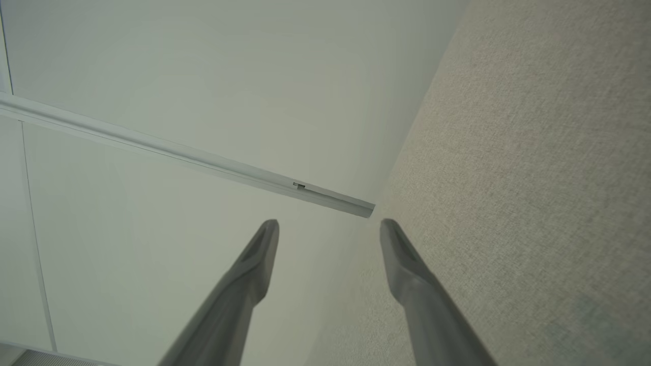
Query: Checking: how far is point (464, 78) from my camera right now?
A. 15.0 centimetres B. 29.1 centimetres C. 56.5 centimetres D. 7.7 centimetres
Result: B.
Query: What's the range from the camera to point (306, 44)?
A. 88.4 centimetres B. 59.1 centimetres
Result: B.
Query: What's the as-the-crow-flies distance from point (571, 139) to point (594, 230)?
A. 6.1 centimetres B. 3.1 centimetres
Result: A.
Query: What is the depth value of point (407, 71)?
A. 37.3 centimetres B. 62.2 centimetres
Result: B.
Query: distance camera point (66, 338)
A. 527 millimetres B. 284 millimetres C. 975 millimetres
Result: C.
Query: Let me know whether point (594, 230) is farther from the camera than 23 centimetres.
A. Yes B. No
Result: B.
